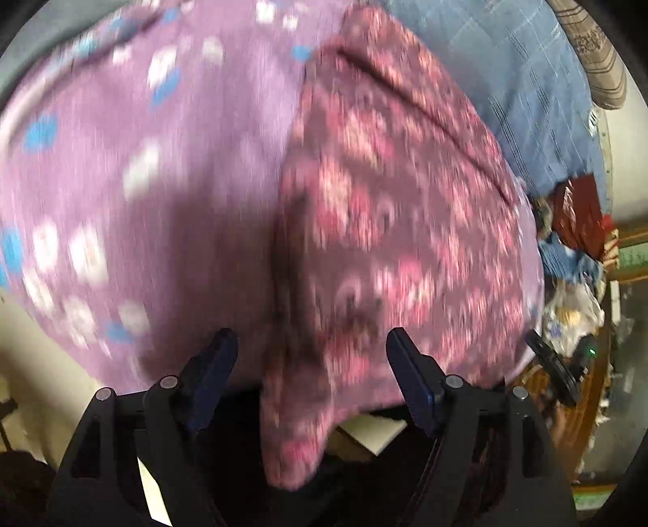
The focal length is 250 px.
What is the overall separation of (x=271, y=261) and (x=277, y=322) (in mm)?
38

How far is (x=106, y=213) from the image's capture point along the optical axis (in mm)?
92

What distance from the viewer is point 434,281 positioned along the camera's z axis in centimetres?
20.0

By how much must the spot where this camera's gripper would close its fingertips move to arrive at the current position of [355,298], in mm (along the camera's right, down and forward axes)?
(25, -16, 25)

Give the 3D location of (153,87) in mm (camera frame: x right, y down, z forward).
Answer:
(-102, -114, 99)

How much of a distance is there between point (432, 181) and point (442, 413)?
0.200 metres

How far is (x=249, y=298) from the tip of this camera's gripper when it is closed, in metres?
0.043

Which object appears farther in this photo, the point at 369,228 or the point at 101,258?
the point at 369,228

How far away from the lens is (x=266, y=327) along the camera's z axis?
14.5 cm

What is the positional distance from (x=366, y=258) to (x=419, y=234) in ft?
0.202

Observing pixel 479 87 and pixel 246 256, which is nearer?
pixel 246 256

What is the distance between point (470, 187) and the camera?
0.789 ft

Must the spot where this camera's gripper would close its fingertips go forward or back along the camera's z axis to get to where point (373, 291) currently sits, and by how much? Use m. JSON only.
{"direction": "forward", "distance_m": 0.032}

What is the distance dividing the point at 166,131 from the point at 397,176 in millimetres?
169

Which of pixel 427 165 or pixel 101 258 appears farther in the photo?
pixel 427 165

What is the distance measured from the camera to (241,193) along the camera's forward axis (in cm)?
13.7

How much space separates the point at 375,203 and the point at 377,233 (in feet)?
0.071

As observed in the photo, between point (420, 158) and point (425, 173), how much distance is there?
1.5 cm

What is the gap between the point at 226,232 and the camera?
0.133 m

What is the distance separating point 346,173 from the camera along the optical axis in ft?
0.528

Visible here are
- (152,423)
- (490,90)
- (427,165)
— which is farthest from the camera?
(490,90)

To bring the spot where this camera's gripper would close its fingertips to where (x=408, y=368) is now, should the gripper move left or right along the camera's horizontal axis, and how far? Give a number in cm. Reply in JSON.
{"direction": "right", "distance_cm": 3.9}

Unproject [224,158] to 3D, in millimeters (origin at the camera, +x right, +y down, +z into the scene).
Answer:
(-55, -66, 131)

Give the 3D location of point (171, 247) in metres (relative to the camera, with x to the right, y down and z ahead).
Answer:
(-0.076, -0.011, 0.116)

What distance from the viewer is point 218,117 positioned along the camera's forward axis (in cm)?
12.7

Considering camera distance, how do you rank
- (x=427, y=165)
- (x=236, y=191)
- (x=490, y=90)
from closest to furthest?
(x=236, y=191) → (x=427, y=165) → (x=490, y=90)

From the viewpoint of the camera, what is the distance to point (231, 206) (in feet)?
0.440
